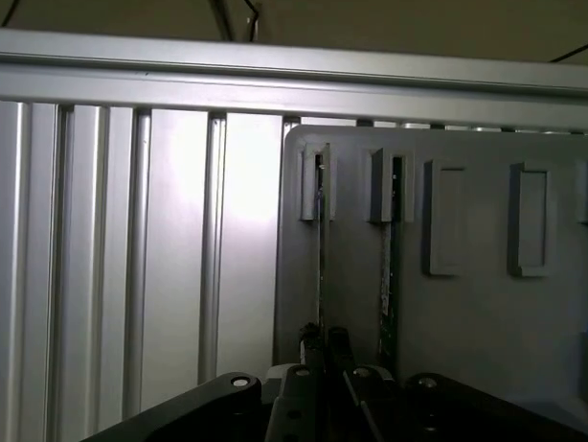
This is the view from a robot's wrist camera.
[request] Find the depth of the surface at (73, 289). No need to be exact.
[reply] The camera is 194 millimetres from the surface at (73, 289).
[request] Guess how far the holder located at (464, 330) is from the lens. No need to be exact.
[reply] Around 192 millimetres.
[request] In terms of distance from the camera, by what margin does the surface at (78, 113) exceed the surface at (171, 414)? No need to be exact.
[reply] Approximately 112 millimetres.
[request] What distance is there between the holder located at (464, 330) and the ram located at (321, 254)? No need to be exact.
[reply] About 85 millimetres apart.
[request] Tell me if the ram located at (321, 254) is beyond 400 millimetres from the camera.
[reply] No
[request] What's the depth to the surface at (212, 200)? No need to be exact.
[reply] 201 millimetres from the camera.
